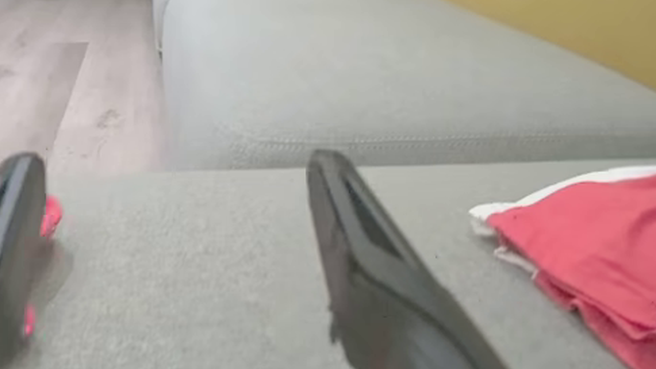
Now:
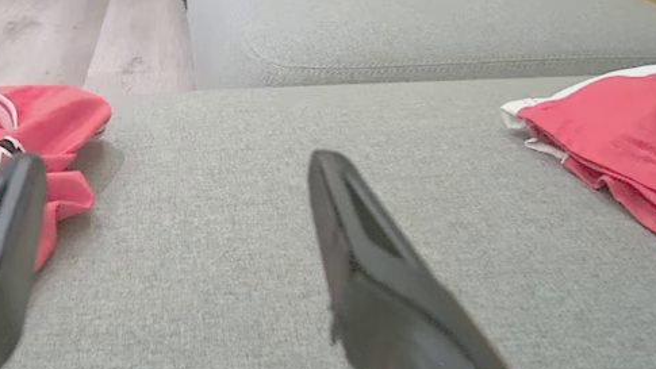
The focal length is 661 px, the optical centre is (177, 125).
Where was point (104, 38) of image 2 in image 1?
[79, 89]
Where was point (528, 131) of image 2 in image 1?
[497, 239]
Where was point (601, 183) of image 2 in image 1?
[572, 306]
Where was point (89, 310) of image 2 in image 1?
out of view
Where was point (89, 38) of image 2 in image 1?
[64, 89]
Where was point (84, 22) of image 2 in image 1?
[59, 72]
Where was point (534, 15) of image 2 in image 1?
[505, 90]
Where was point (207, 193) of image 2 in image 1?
[159, 311]
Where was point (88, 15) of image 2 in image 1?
[64, 65]
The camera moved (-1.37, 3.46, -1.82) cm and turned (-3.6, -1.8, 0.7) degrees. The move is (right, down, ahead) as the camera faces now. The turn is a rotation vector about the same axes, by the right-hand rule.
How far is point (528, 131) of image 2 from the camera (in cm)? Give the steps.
Same point in image 1: (497, 239)
Lens distortion: small
Without the rotation = (497, 239) rotated by (3.6, 1.8, -0.7) degrees = (521, 194)
Shift in y = 194 − 131 = 63 px
Pixels from centre = 194 − 125 = 69 px
Depth = (focal length × move down − pixels from centre × move ahead) ÷ shift = (661 × 3.46 − 69 × (-1.82)) ÷ 63 = (2287.06 − (-125.58)) ÷ 63 = 2412.64 ÷ 63 = 38.3 cm
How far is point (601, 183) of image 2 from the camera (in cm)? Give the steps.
Same point in image 1: (572, 306)
Lens distortion: small
Without the rotation = (572, 306) rotated by (3.6, 1.8, -0.7) degrees = (596, 260)
Shift in y = 260 − 183 = 77 px
Pixels from centre = 260 − 125 = 135 px
Depth = (focal length × move down − pixels from centre × move ahead) ÷ shift = (661 × 3.46 − 135 × (-1.82)) ÷ 77 = (2287.06 − (-245.7)) ÷ 77 = 2532.76 ÷ 77 = 32.9 cm
